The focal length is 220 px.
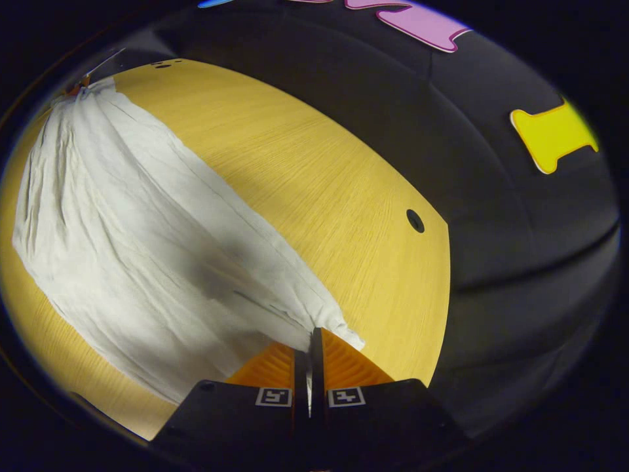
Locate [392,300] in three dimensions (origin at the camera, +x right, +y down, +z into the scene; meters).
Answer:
(0.096, 0.089, 0.233)

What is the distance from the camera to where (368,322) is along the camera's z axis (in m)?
0.198

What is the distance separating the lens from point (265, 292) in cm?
14.9

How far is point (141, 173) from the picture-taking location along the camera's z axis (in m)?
0.134

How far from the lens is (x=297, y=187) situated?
24.4cm

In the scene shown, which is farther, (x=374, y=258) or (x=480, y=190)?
(x=480, y=190)

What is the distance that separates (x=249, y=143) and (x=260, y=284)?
0.204 metres

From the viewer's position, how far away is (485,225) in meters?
0.425

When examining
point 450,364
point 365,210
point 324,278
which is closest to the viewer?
point 324,278

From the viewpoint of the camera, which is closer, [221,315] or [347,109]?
[221,315]

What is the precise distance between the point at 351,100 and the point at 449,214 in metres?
0.397

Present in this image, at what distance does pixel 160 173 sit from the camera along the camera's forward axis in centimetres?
14.6

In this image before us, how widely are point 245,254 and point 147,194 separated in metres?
0.106

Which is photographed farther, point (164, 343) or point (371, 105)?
point (371, 105)

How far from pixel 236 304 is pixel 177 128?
0.253 metres

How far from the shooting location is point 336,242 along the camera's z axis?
23.2cm

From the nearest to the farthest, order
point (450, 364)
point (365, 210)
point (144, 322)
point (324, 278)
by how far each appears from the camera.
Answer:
1. point (144, 322)
2. point (324, 278)
3. point (365, 210)
4. point (450, 364)

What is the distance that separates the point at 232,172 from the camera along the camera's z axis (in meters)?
0.204

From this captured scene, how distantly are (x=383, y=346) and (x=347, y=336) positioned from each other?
0.206ft

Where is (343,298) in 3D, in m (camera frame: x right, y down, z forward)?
(0.029, 0.070, 0.198)

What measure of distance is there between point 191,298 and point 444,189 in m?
0.528

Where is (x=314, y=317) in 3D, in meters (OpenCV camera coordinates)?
(0.001, 0.075, 0.158)

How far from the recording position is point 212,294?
13.2 cm
